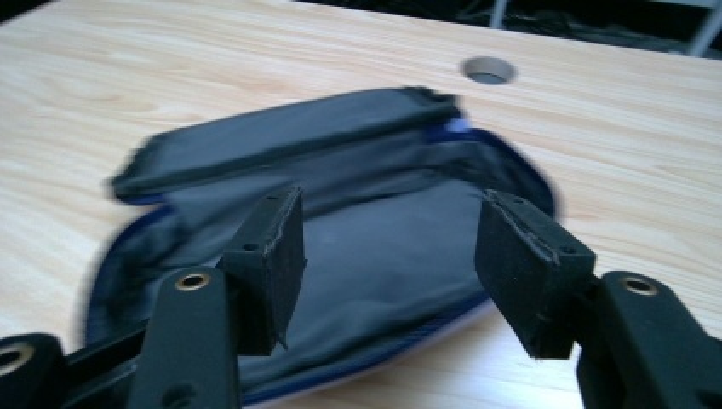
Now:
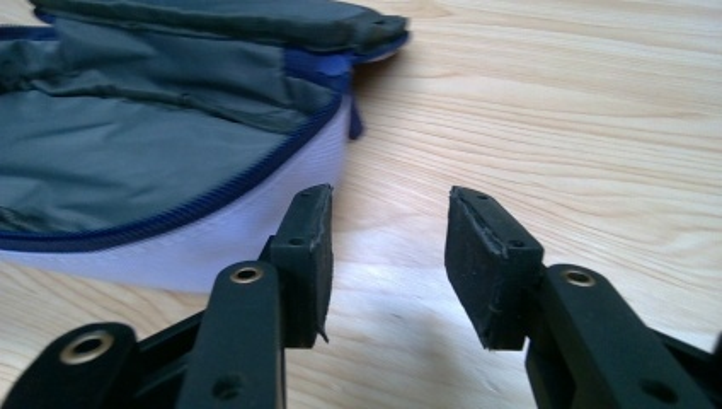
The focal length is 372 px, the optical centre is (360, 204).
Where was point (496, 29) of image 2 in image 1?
hidden
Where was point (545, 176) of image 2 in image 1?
hidden
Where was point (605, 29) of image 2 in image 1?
[546, 139]
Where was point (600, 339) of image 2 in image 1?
on the gripper
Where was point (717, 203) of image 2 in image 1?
hidden
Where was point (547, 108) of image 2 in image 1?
hidden
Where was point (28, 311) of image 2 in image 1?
hidden
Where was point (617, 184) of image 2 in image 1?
hidden
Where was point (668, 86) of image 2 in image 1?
[588, 194]
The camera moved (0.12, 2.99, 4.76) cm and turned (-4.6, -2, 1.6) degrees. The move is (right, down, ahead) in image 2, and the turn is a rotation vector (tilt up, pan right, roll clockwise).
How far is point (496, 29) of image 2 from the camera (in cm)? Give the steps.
In image 1: hidden, so can't triangulate
Depth by eye ≈ 22.6 cm
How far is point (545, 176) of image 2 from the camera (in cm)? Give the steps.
In image 1: hidden, so can't triangulate
Depth by eye ≈ 15.8 cm
